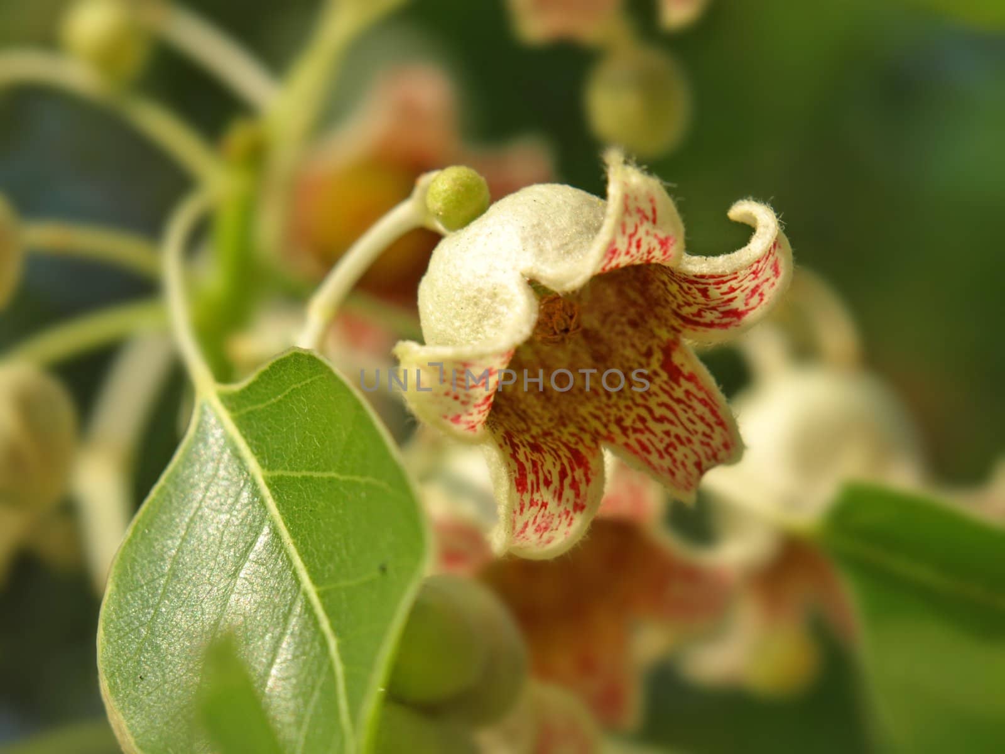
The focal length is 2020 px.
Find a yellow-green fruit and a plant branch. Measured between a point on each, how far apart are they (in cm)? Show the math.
Yellow-green fruit: pixel (495, 665), depth ≈ 10.0 cm
Plant branch: pixel (176, 286), depth ≈ 11.0 cm
Difference across the image ≈ 2.6 cm
Depth difference = 11.0 - 10.0 = 1.0 cm
Total distance = √(difference across the image² + depth difference²) = √(2.6² + 1.0²) = 2.8 cm
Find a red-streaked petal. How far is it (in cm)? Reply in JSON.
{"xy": [674, 420], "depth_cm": 10.1}
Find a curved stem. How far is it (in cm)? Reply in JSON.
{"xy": [115, 447], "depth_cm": 13.3}
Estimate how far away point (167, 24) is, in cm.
14.8
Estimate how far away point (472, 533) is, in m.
0.121
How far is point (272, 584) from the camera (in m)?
0.087
